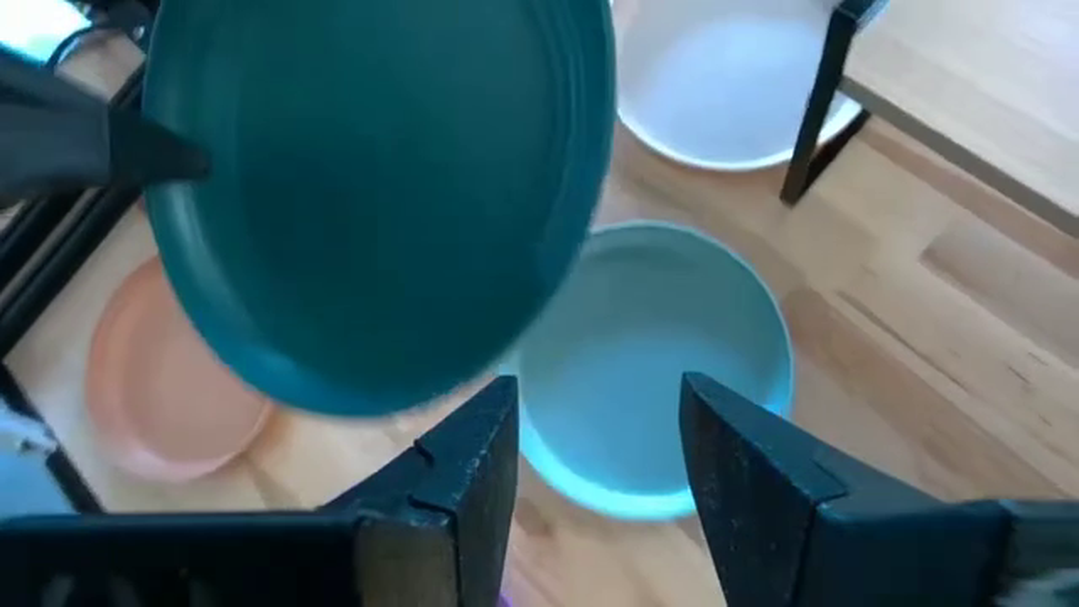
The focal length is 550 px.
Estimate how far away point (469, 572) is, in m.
0.063
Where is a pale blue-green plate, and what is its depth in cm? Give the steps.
Position in the image: (658, 371)
Opposite edges: (570, 500), (736, 256)
Size in the image = sqrt((736 - 570)**2 + (500 - 256)**2) = 295 px
True size ~ 18.9 cm
Depth = focal length * true size / size in the image = 550 * 18.9 / 295 = 35.2 cm
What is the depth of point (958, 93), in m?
0.210
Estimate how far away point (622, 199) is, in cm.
38.7
